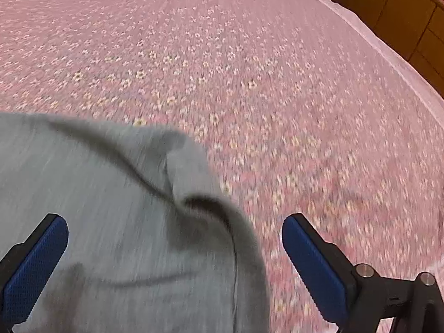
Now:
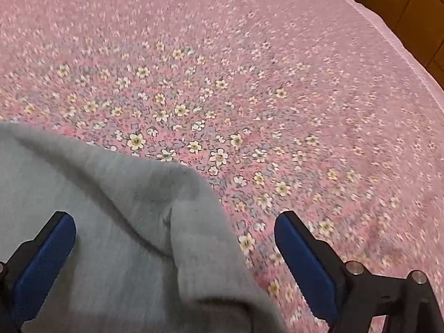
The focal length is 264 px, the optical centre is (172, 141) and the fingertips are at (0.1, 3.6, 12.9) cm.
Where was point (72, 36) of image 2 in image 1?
[81, 50]
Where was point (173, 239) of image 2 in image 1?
[171, 181]
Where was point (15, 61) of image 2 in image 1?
[36, 71]
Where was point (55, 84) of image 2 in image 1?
[72, 87]
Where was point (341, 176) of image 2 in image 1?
[303, 142]
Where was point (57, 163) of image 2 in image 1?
[82, 139]
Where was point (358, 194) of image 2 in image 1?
[318, 154]
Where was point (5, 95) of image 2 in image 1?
[32, 97]
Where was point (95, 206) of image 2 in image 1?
[112, 167]
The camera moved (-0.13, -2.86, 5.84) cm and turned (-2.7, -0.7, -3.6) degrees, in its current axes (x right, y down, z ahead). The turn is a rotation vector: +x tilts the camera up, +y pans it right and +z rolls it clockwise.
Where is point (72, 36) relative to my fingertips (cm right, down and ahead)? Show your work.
Same point in image 1: (81, 50)
Lens distortion: too large to triangulate
Depth ≈ 23.4 cm
Right of the camera ≈ -9.9 cm
Down from the camera ≈ -10.5 cm
Offset = (right, down, depth) - fingertips = (-9.9, -10.5, 23.4) - (0.1, 3.6, 12.9) = (-10.0, -14.1, 10.5) cm
Would the fingertips close on that exact spot? no
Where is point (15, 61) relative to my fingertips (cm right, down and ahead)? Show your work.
Same point in image 1: (36, 71)
Lens distortion: too large to triangulate
Depth ≈ 20.3 cm
Right of the camera ≈ -14.3 cm
Down from the camera ≈ -7.3 cm
Offset = (right, down, depth) - fingertips = (-14.3, -7.3, 20.3) - (0.1, 3.6, 12.9) = (-14.4, -10.9, 7.4) cm
Would the fingertips close on that exact spot? no
